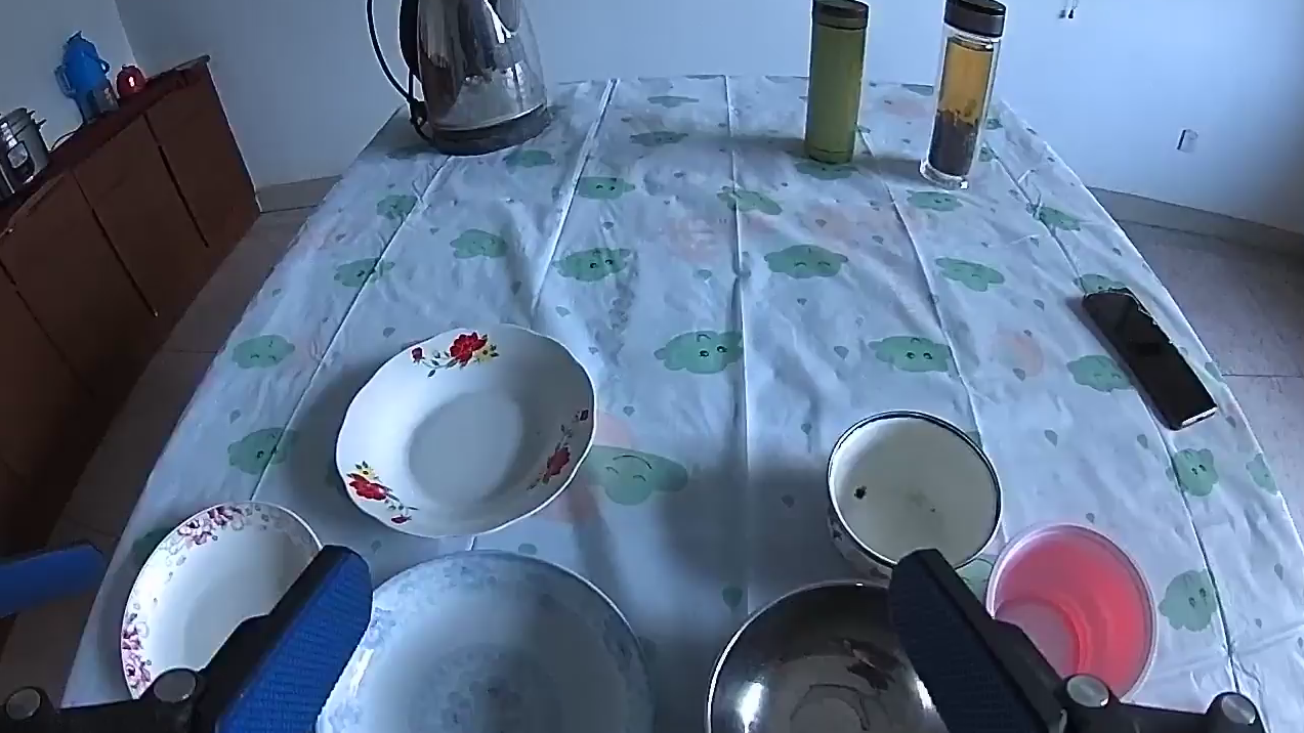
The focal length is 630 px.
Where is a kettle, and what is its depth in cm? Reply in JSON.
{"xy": [464, 24], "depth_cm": 65.2}
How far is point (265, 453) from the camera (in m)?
0.43
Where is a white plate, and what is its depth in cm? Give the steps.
Pixel: (469, 431)
Opposite edges: (346, 486), (589, 376)
Size in pixels = √((589 - 346)² + (486 - 376)²) = 267 px
Real size ≈ 17.9 cm
Depth = focal length · real size / size in pixels = 630 · 17.9 / 267 = 42.2 cm
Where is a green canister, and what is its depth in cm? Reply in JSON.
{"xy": [839, 19], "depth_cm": 55.1}
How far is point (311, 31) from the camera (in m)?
1.86
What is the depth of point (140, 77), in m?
1.71
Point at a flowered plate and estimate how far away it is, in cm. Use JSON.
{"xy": [487, 722], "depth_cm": 29.2}
